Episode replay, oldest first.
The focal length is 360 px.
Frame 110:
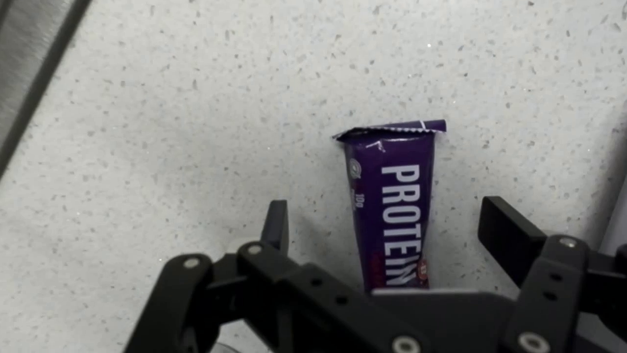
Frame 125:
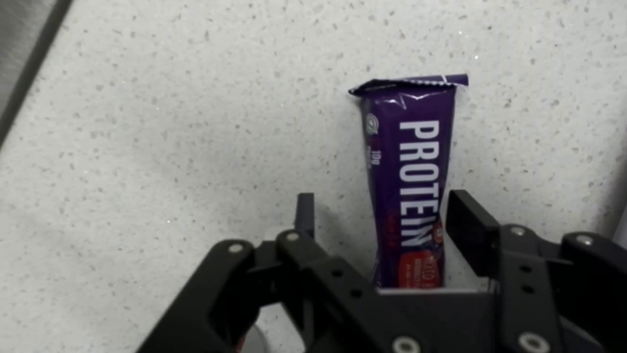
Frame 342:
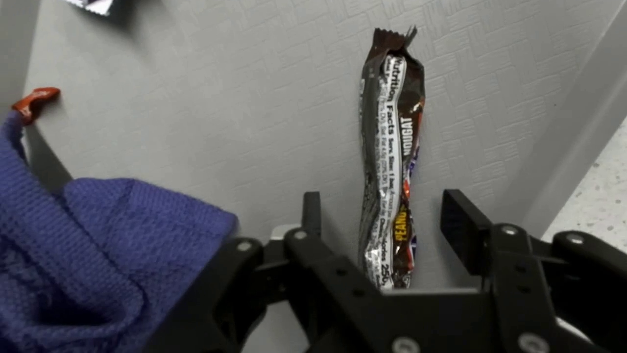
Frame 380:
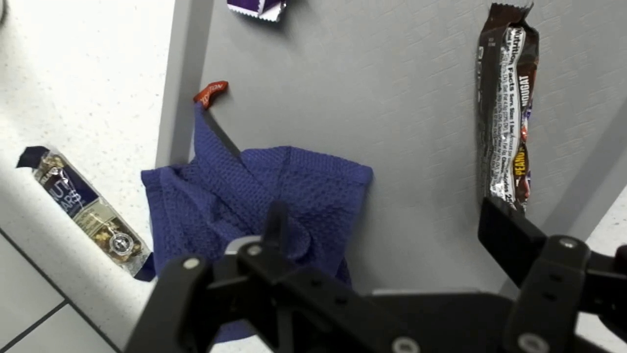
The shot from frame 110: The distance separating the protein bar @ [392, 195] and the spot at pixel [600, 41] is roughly 11 cm.
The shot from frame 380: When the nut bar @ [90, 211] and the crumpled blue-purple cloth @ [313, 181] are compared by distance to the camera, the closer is the crumpled blue-purple cloth.
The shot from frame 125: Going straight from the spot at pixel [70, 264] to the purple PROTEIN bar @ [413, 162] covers 21 cm.
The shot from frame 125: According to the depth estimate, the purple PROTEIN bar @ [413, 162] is 16 cm from the camera.
